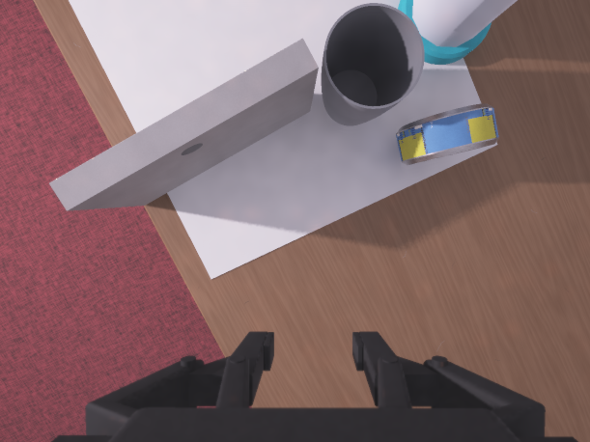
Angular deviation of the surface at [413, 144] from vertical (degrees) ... 28
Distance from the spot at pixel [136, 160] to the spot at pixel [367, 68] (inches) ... 9.1
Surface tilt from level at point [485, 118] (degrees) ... 27
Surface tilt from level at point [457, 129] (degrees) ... 11
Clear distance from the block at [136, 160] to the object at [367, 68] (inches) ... 0.3
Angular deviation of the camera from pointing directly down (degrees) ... 4
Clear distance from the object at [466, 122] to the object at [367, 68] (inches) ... 0.8
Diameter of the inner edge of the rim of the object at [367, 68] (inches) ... 2.7
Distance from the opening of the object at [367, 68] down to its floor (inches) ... 4.2
